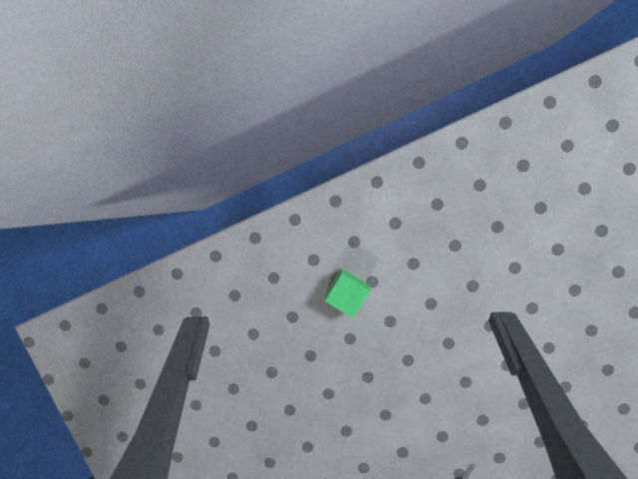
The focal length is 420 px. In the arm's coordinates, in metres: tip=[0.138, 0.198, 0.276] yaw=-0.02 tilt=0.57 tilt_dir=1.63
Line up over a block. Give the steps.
Block: pixel (347, 292)
Where the gripper would land: (340, 233)
Gap right in the image ≈ 0.006 m
Gap up in the image ≈ -0.060 m
Image right, in the arm's axes = (cos(yaw), sin(yaw)) = (cos(-0.02), sin(-0.02)) = (1.000, -0.020)
Image up, in the arm's axes = (-sin(yaw), cos(yaw)) = (0.020, 1.000)
Move = gap right * image right + gap up * image up = 0.006 * (1.000, -0.020) + (-0.060) * (0.020, 1.000) = (0.005, -0.060) m
New position = tip + move = (0.138, 0.198) + (0.005, -0.060) = (0.143, 0.138) m
Distance to move = sqrt(0.005^2 + (-0.060)^2) = 0.060 m
Lined up to begin with (within 0.02 m)? 0.060 >= 0.02, so no
